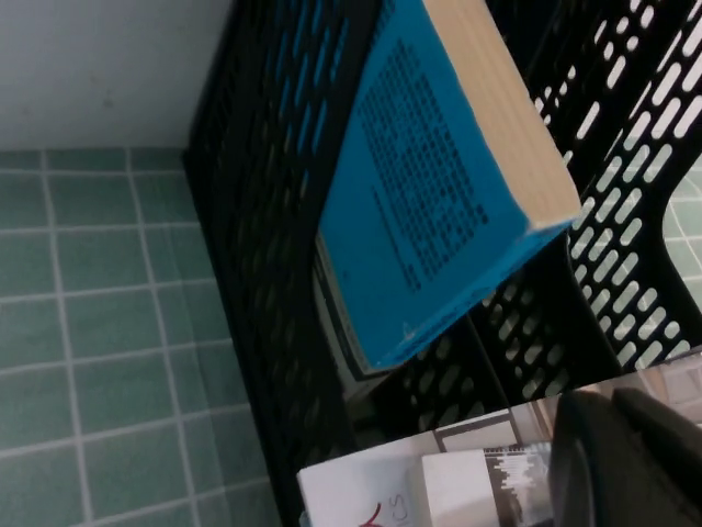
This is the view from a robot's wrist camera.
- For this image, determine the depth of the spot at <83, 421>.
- Approximately 0.355 meters.
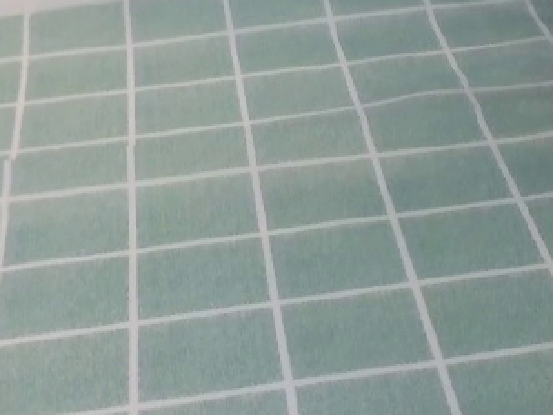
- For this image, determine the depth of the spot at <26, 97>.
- Approximately 0.514 meters.
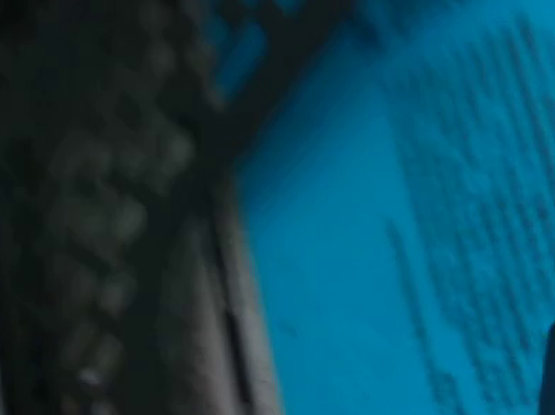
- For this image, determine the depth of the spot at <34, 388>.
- Approximately 0.298 meters.
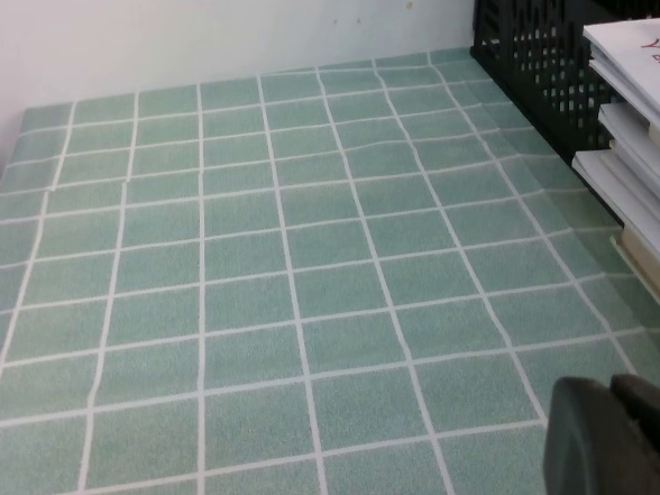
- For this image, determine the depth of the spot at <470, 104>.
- Approximately 0.517 meters.
